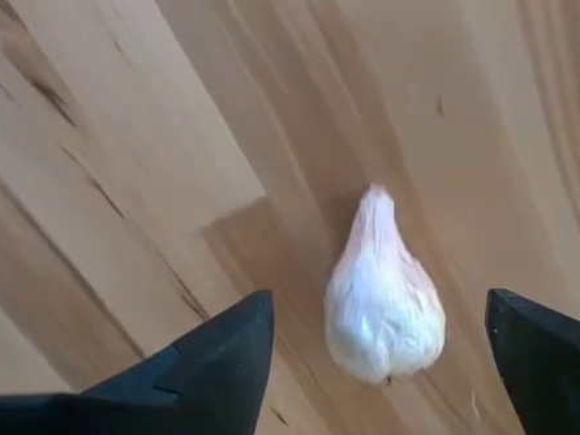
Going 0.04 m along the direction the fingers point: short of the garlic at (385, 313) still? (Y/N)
N

